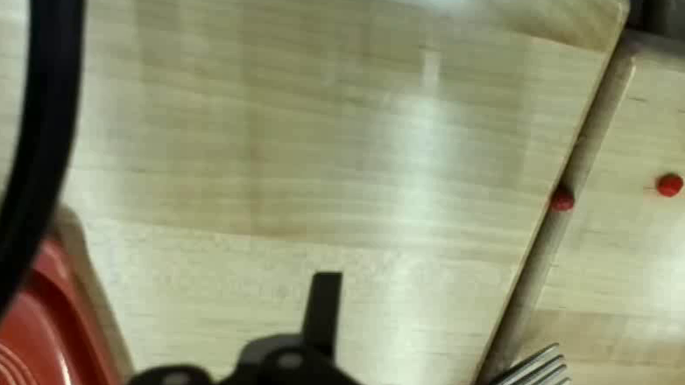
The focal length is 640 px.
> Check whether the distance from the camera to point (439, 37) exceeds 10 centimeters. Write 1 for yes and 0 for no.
1
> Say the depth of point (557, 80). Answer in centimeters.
20.1 centimeters
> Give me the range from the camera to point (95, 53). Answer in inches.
6.9 inches
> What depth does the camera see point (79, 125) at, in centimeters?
18.4 centimeters
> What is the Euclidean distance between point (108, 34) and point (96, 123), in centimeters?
2.5 centimeters
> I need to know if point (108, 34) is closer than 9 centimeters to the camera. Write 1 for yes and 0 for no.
0
